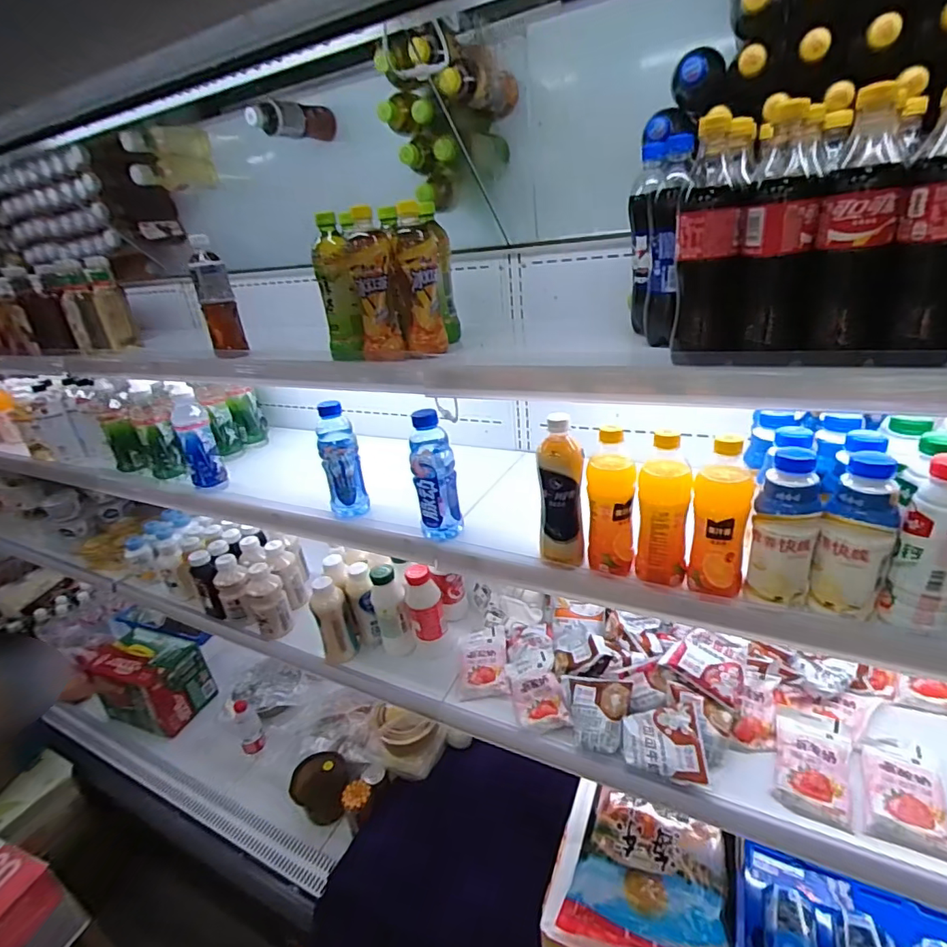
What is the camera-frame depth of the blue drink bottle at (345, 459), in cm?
91.9
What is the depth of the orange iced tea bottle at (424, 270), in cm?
78.5
